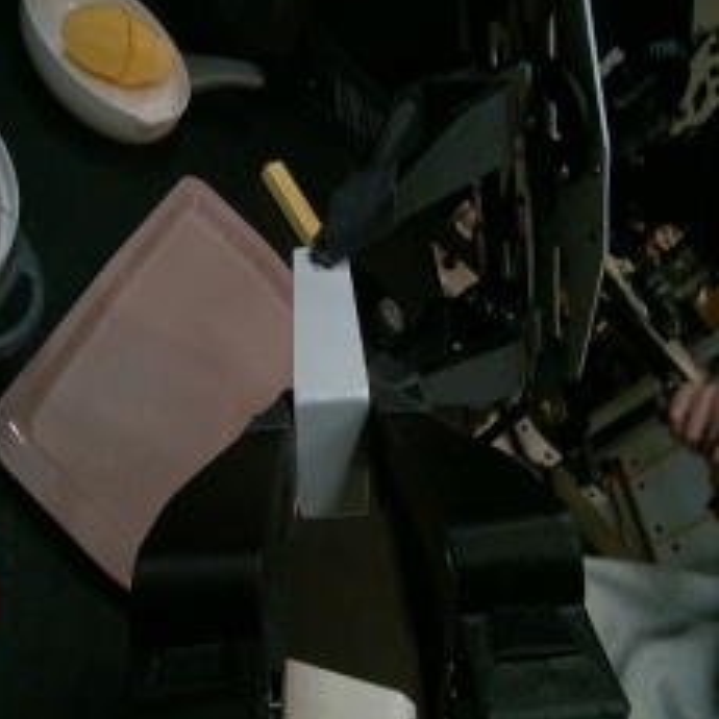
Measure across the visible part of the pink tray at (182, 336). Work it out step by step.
Physical size ≈ 22.1 cm
Edge pixels: (47, 511), (263, 244)
Apparent size = √((263 - 47)² + (511 - 244)²) = 343 px
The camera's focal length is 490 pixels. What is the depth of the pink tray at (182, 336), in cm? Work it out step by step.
Depth = focal length · physical size / apparent size = 490 · 22.1 / 343 = 31.6 cm
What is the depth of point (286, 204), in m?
0.454
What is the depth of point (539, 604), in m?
0.072
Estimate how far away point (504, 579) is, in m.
0.072
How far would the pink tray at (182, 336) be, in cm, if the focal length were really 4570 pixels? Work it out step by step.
Depth = focal length · physical size / apparent size = 4570 · 22.1 / 343 = 294.5 cm
